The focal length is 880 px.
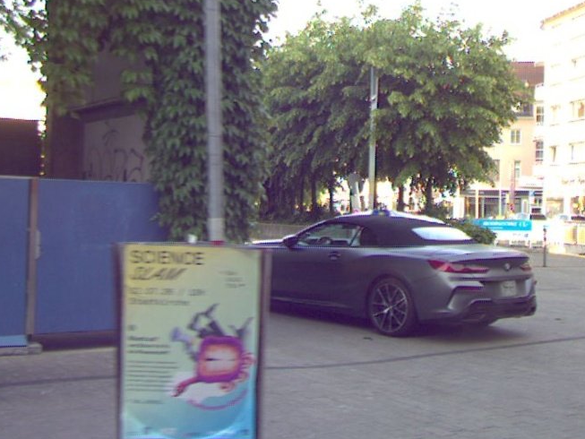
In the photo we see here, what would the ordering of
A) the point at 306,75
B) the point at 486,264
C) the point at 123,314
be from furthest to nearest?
the point at 306,75, the point at 486,264, the point at 123,314

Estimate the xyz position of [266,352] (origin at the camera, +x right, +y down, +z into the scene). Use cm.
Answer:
(-27, 127, 879)

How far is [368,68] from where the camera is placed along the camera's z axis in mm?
24899

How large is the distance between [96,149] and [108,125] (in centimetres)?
53

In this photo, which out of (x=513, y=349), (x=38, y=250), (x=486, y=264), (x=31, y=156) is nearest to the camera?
(x=38, y=250)

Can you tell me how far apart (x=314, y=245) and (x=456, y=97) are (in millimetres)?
13621

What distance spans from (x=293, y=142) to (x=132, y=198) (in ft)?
64.8

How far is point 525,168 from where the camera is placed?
73.9m

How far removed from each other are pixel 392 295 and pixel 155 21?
4.14m

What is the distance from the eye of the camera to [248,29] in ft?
30.7

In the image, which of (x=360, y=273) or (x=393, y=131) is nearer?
(x=360, y=273)

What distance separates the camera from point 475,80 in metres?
23.3

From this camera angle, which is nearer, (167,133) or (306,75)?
(167,133)

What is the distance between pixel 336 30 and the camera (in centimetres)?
2624

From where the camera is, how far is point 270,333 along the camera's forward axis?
10.0 meters

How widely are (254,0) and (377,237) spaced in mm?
3319

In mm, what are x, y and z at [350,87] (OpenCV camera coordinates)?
(1629, -3607, 25075)

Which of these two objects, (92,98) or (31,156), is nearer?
(92,98)

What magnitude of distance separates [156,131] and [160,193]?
1.99ft

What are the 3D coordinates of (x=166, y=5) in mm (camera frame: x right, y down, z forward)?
(-1249, -2024, 8599)

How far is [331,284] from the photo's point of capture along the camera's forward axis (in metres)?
11.2

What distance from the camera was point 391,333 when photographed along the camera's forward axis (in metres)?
10.3

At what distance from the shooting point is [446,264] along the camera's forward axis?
9.88m
